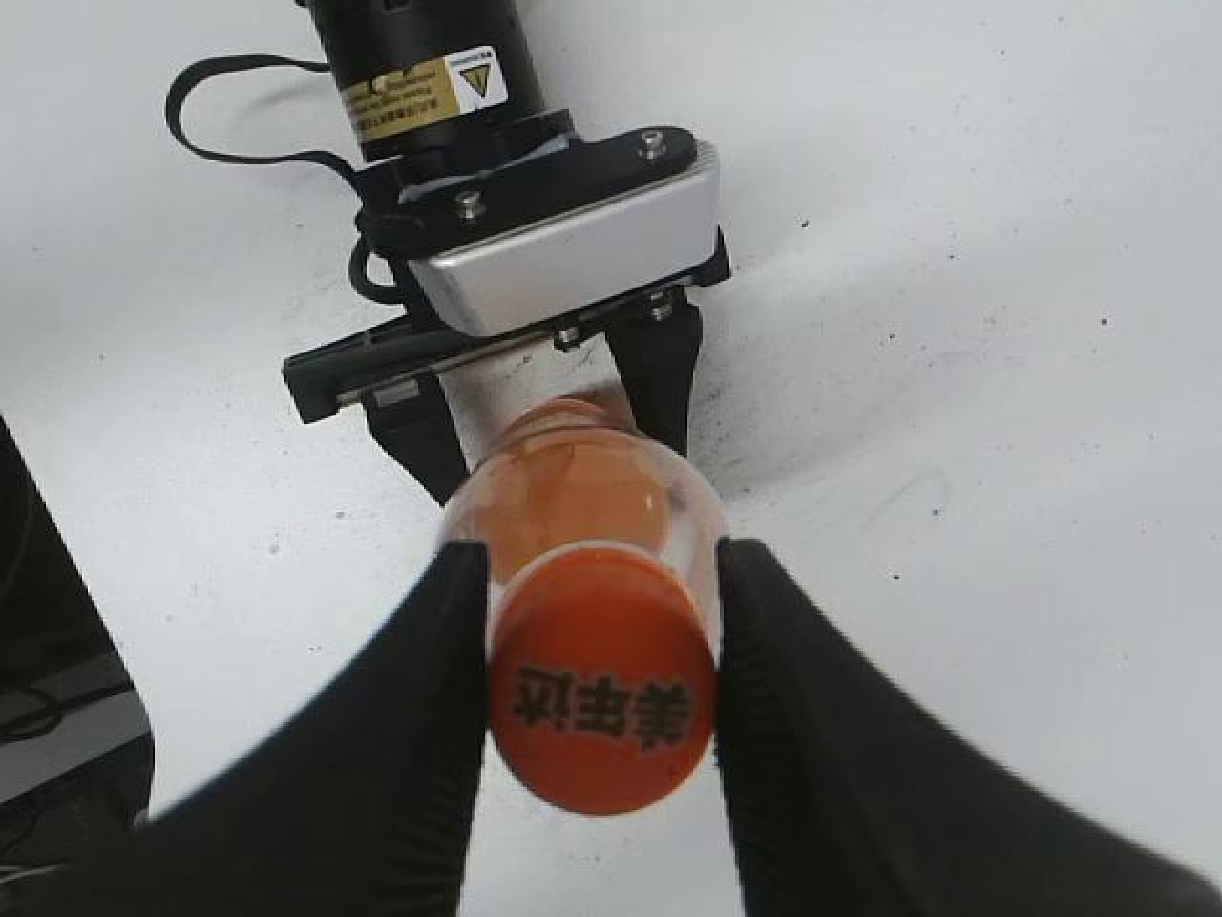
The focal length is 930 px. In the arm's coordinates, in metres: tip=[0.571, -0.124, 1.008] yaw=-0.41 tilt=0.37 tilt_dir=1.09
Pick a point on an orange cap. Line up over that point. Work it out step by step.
Orange cap: at (602, 700)
Where the gripper would land: (606, 620)
Error right in the image ≈ -0.001 m
Error up in the image ≈ -0.005 m
Image right, in the arm's axes = (cos(yaw), sin(yaw)) = (cos(-0.41), sin(-0.41)) = (0.917, -0.399)
Image up, in the arm's axes = (-sin(yaw), cos(yaw)) = (0.399, 0.917)
Move = error right · image right + error up · image up = -0.001 · (0.917, -0.399) + (-0.005) · (0.399, 0.917) = (-0.003, -0.004) m
Goal = tip + move = (0.571, -0.124) + (-0.003, -0.004) = (0.568, -0.128) m
Distance to move = √((-0.003)² + (-0.004)²) = 0.005 m
Lined up to begin with (within 0.02 m)? 0.005 < 0.02, so yes
